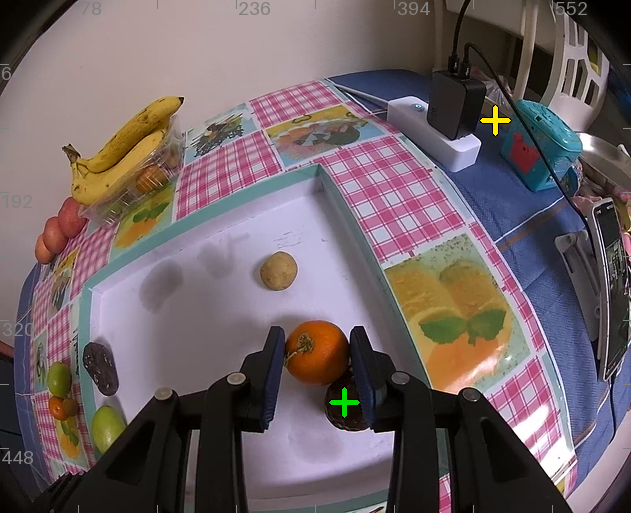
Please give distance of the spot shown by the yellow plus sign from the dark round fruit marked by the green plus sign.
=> 16.2 inches
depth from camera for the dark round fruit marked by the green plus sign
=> 4.3 inches
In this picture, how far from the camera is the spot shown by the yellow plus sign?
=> 9.2 inches
